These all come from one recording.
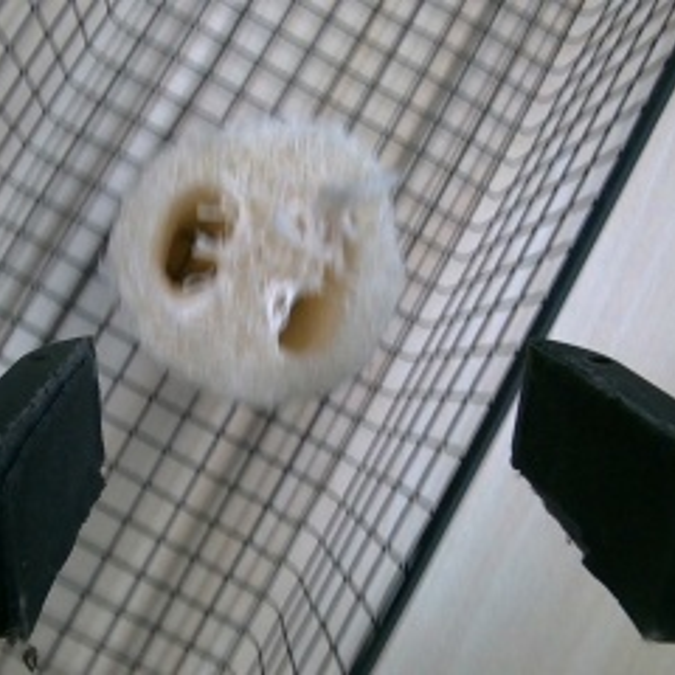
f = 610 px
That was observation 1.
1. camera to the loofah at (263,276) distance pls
12.6 cm
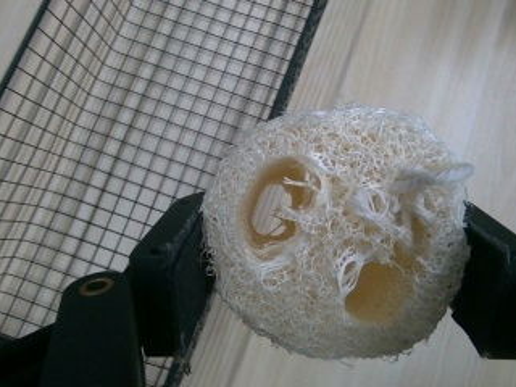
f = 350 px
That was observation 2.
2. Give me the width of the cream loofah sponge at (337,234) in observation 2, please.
5.9 cm
